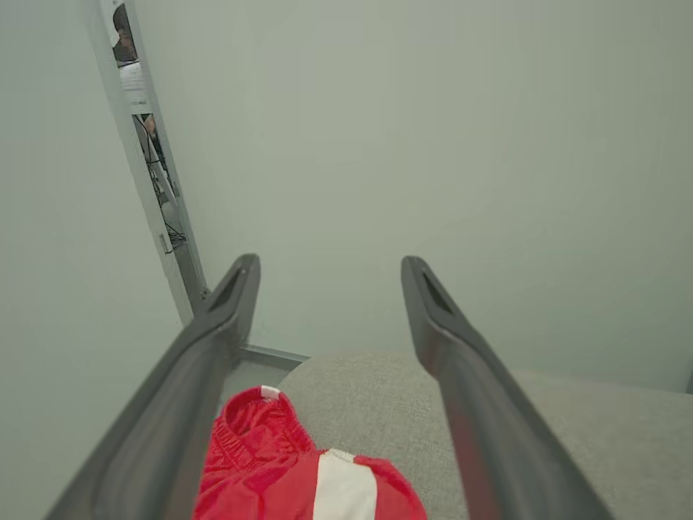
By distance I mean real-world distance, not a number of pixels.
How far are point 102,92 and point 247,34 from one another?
265 mm

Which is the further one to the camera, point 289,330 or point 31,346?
point 289,330

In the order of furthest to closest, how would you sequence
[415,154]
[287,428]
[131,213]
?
[415,154] > [131,213] > [287,428]

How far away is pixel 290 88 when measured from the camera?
0.589m

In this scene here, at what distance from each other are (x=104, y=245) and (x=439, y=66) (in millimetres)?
545

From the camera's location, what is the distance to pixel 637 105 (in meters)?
0.449

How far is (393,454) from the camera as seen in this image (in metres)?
0.287

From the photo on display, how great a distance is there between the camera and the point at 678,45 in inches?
16.17

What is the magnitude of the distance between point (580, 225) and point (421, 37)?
0.356m

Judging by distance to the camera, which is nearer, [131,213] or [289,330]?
[131,213]

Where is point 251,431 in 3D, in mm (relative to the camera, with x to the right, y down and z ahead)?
(-83, 150, 304)

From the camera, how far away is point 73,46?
399mm

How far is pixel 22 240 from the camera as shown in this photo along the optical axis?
0.378 meters

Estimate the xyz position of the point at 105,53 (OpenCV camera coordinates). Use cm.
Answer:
(-33.3, -28.7, 43.8)

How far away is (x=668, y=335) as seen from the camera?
55.3 centimetres

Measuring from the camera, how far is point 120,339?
1.669 ft

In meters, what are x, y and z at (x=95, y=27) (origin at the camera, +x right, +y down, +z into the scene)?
(-0.336, -0.314, 0.420)

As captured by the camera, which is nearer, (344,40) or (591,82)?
(591,82)

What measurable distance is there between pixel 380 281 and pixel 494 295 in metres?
0.199

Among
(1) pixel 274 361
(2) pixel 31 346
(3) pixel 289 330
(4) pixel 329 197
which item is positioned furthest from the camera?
(1) pixel 274 361

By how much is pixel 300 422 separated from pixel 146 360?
36.2 cm

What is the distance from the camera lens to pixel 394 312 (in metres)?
0.711

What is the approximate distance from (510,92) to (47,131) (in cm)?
60.5
